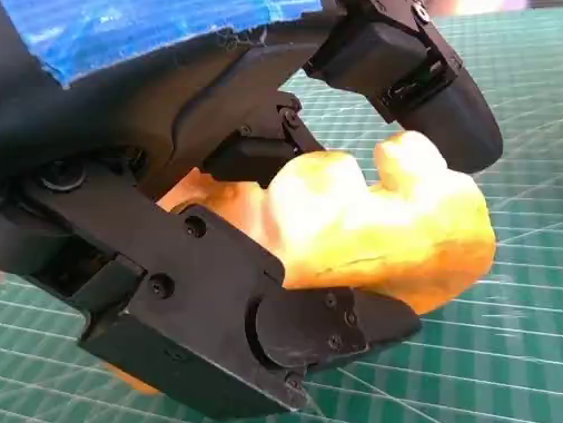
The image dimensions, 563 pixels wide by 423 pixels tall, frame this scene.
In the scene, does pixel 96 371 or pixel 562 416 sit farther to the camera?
pixel 96 371

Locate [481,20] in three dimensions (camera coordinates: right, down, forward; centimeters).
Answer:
(17.1, -16.3, 35.8)

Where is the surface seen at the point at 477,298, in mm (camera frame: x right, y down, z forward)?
(68, 30, 149)

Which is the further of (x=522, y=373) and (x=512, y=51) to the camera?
(x=512, y=51)

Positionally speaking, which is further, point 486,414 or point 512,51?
point 512,51

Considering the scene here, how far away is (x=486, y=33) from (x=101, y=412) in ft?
1.169

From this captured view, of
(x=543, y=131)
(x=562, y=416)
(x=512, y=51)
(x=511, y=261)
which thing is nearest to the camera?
(x=562, y=416)

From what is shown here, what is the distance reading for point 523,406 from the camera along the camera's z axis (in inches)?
4.67

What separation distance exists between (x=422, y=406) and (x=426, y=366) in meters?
0.013

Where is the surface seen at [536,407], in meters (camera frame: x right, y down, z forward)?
(0.070, 0.054, 0.118)

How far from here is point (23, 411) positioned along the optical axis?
15.3cm

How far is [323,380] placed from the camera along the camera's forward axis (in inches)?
5.44

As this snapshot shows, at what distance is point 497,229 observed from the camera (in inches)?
6.73

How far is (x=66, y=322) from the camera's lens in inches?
7.11

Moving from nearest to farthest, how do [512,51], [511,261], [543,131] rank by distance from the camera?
[511,261] < [543,131] < [512,51]

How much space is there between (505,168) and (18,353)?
8.69 inches

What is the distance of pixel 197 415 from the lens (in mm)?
138

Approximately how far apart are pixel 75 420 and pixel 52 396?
0.58 inches

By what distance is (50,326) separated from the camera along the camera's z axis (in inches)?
7.12

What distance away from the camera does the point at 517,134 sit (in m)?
0.219

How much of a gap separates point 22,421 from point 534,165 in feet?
0.748

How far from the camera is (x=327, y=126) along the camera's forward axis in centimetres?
26.8

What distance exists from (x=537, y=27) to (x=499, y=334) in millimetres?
293
